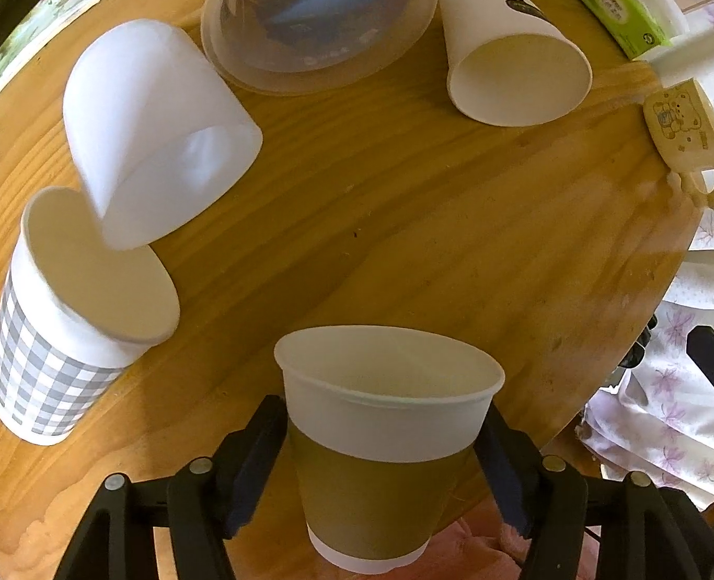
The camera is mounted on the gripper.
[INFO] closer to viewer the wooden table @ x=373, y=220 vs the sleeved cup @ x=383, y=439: the sleeved cup
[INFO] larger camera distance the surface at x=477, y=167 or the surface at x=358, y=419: the surface at x=477, y=167
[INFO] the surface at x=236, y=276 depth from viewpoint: 13 centimeters
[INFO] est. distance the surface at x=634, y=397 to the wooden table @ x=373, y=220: 106 centimeters
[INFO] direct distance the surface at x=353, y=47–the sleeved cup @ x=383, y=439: 16 centimeters
